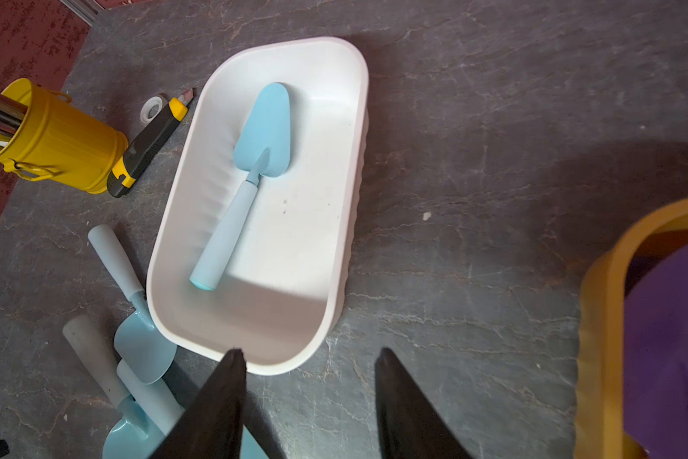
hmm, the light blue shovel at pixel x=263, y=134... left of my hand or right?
left
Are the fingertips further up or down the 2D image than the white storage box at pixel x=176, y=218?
down
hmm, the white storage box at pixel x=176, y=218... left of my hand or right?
left
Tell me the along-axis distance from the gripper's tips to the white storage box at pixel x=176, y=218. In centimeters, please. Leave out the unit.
15.9
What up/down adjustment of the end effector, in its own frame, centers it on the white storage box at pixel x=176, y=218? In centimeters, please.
down 3.8
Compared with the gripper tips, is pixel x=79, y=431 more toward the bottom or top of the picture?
bottom
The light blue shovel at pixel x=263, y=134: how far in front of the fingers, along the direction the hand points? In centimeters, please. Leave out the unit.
22.9
